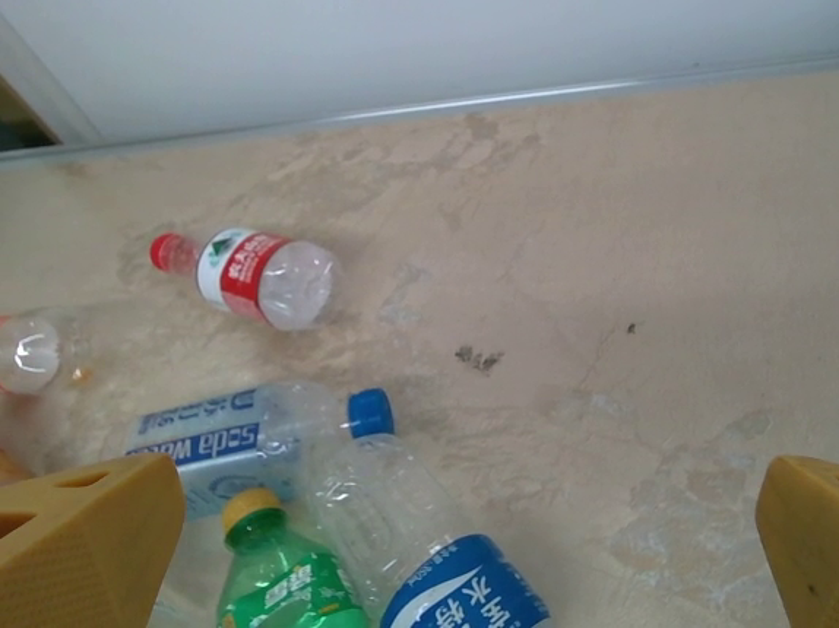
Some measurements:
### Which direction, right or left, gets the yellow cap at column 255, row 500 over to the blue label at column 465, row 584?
right

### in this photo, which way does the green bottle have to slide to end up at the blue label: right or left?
right

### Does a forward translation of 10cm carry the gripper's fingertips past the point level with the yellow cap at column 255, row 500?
No.

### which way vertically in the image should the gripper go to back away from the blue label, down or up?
up

